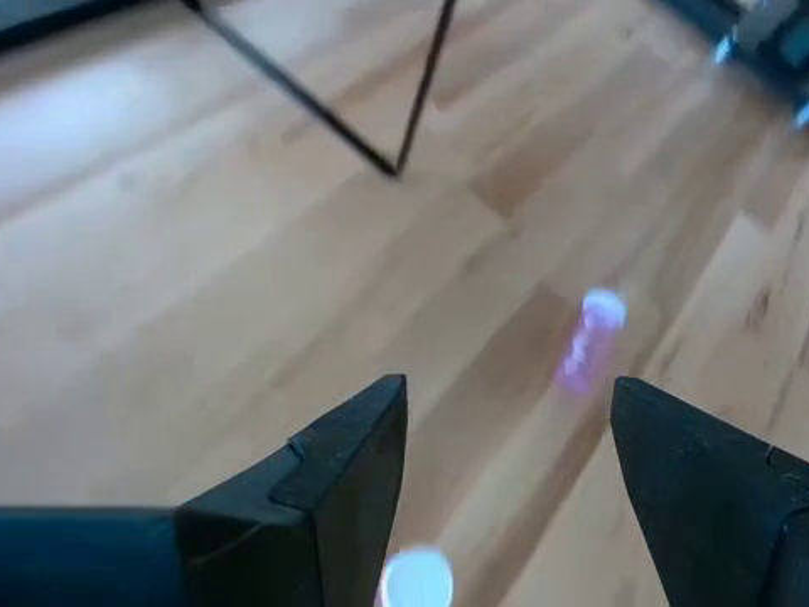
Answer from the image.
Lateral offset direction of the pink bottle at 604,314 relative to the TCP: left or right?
Right
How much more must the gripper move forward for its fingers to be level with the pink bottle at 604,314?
224 mm
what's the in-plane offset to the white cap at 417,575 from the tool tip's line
Left: 30 mm / down: 105 mm
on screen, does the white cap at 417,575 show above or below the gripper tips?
Below
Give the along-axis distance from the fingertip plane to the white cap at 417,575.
57 mm
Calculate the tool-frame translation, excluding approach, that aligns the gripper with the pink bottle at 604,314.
Right: 73 mm / down: 65 mm
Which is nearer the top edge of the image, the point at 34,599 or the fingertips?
The fingertips
